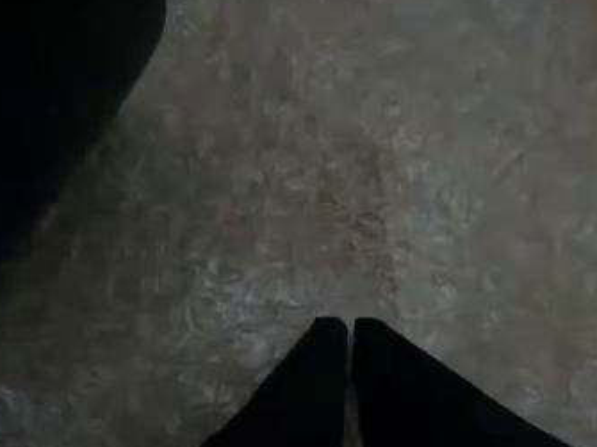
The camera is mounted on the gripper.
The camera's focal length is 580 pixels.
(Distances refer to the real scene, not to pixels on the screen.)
**need distance the spot at (x=521, y=127) to the spot at (x=275, y=353)
Roughly is fine. Tell me briefly.**
Looks like 8 centimetres.

**how far apart the spot at (x=177, y=89) and the spot at (x=175, y=166)
Roughly is fine. Tell me briefly.**
~2 centimetres

**Farther one, the spot at (x=309, y=367) or the spot at (x=275, y=353)? Tell me briefly.**
The spot at (x=275, y=353), I'd say.

**Of the spot at (x=120, y=364) and the spot at (x=177, y=89), which lies nearer to the camera? Tell me briefly.**
That would be the spot at (x=120, y=364).

**distance from camera to the spot at (x=521, y=127)? Roughly is fine. Tell me briefly.**
Somewhere near 15 centimetres.

**Is the spot at (x=594, y=143) at less than 9 centimetres from the camera? Reply YES or NO.**
NO

